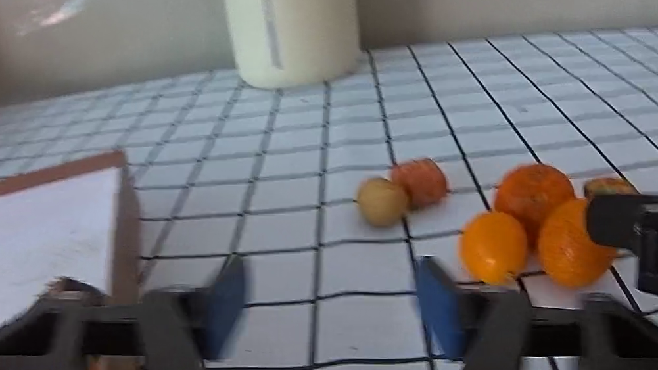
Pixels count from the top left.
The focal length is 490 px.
1. Tell me if the small tan fruit at column 381, row 200 is wider than 4 cm. Answer in JSON.
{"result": false}
